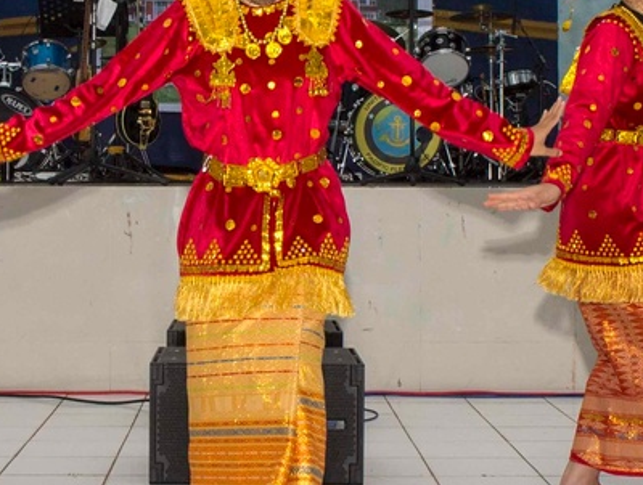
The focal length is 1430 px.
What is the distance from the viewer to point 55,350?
592 centimetres

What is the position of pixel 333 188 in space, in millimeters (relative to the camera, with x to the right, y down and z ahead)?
(25, -118, 3118)

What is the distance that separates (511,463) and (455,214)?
4.95 feet

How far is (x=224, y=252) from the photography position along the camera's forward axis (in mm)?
3035

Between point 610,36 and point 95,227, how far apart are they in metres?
2.80

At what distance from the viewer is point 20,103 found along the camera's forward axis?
27.3 ft

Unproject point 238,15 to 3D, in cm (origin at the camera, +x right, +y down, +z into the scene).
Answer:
(-18, -48, 303)

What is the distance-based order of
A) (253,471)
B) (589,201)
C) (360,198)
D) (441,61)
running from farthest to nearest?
1. (441,61)
2. (360,198)
3. (589,201)
4. (253,471)

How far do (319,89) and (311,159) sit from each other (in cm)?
15

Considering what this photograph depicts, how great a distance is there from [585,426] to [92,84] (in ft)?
5.50

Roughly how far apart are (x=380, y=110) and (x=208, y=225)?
5.46 meters

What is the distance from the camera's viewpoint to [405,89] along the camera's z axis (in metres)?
3.10

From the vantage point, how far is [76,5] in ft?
27.7

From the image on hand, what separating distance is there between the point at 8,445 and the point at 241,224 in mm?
2170

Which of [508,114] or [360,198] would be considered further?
[508,114]

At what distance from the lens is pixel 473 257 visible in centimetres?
594

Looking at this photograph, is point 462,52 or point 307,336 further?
point 462,52

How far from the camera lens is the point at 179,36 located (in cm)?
305

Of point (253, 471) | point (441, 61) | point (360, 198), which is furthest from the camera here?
point (441, 61)

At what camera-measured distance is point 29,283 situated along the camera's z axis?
5.89m

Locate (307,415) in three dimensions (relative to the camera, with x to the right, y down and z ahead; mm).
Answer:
(-29, 359, 2984)

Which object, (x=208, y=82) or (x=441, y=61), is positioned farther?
(x=441, y=61)

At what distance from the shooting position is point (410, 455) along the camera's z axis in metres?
4.79
